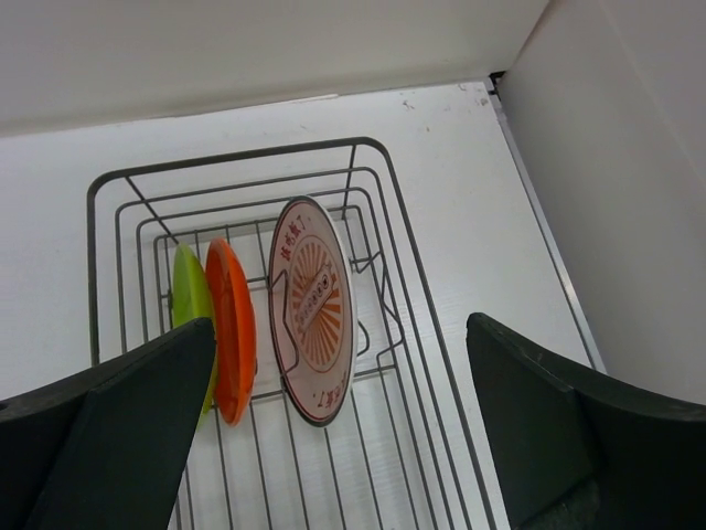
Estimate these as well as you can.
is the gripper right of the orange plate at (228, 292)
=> yes
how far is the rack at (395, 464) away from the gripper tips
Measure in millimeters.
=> The gap is 301 mm.
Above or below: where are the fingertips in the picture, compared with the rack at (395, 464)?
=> The fingertips appear above the rack at (395, 464) in the picture.
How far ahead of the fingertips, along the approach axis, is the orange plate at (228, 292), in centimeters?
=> About 9.9 cm.
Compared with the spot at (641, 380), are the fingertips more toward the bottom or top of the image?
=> The fingertips are nearer the top of the image than the spot at (641, 380).
